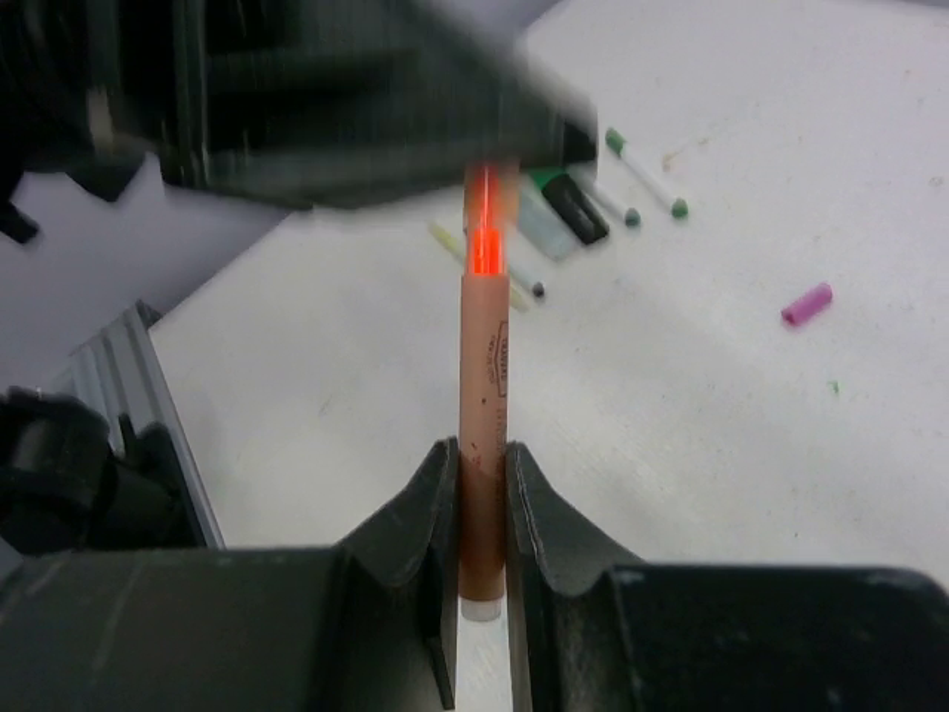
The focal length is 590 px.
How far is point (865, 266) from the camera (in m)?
0.37
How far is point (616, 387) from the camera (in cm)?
38.6
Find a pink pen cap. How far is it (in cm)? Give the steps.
Location: (816, 300)
Opposite edges: (786, 321), (830, 289)
Size in pixels = √((830 - 786)² + (321 - 289)²) = 54 px
True size ≈ 3.4 cm
Distance = focal length · true size / size in pixels = 590 · 3.4 / 54 = 37.1 cm
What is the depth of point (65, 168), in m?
0.19
